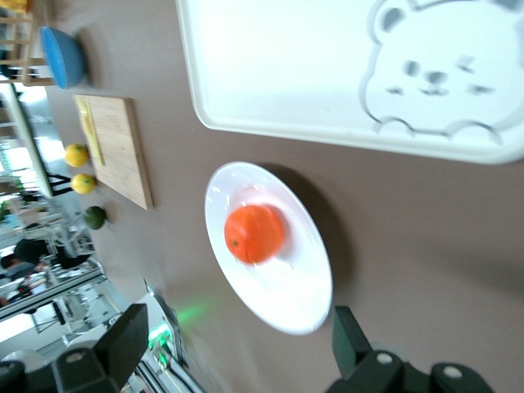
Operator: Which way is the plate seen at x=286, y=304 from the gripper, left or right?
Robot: Right.
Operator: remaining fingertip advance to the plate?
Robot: 0.236 meters.
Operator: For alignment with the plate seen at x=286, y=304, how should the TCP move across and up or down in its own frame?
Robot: 0.043 meters to the right and 0.106 meters down.
